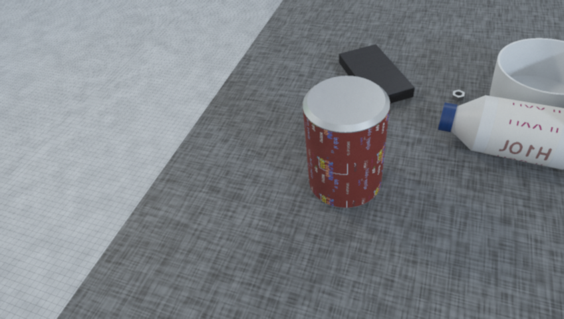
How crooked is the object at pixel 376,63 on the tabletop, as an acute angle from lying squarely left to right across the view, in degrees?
73 degrees

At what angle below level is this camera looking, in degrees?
46 degrees

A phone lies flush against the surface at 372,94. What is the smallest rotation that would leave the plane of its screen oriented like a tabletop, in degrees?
0 degrees

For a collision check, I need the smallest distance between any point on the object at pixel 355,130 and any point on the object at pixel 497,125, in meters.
0.074 meters

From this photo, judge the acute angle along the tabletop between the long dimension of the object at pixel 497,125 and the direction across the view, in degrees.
24 degrees

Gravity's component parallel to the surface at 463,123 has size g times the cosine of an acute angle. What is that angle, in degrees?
24 degrees

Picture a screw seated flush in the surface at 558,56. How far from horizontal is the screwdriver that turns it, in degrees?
4 degrees

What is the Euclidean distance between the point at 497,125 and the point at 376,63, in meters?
0.191 meters

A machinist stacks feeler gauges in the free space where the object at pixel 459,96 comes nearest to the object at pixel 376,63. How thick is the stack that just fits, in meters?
0.045 meters

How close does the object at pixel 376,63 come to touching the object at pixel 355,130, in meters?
0.084 meters

